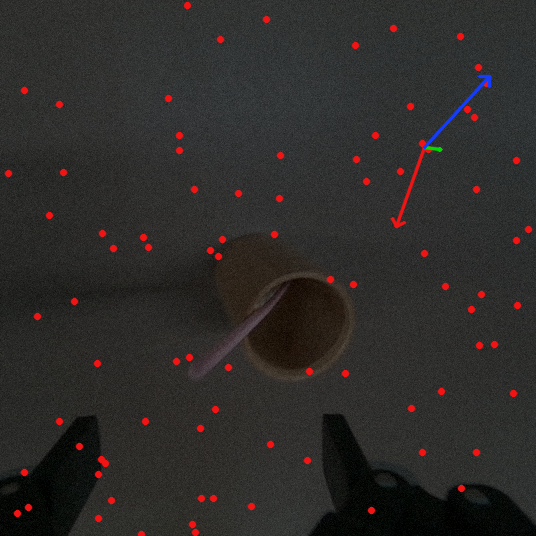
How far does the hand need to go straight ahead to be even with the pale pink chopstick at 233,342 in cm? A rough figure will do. 8
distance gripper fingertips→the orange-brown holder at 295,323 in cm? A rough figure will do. 21
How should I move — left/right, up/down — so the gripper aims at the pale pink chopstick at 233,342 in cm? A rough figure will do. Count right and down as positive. [1, -1]
